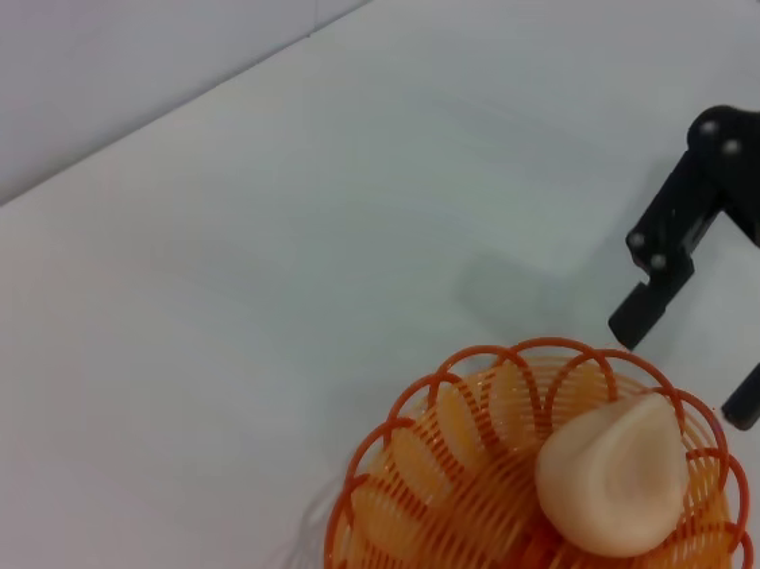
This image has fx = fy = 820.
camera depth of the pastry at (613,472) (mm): 284
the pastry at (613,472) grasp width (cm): 5
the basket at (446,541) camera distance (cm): 30
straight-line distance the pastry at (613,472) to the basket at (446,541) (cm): 7
